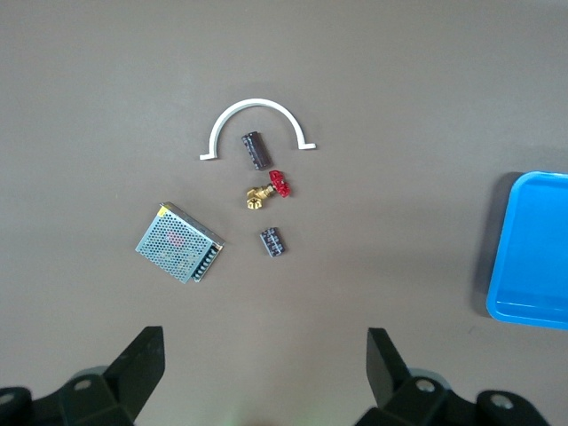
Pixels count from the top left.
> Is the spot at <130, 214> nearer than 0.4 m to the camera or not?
No
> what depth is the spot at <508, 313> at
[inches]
23.5 in.
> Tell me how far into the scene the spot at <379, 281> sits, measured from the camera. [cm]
Maybe 63.4 cm.
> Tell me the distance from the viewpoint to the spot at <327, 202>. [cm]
It's about 61.6 cm away.
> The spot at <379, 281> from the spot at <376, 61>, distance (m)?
That's roughly 0.385 m.
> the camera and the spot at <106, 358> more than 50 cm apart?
Yes
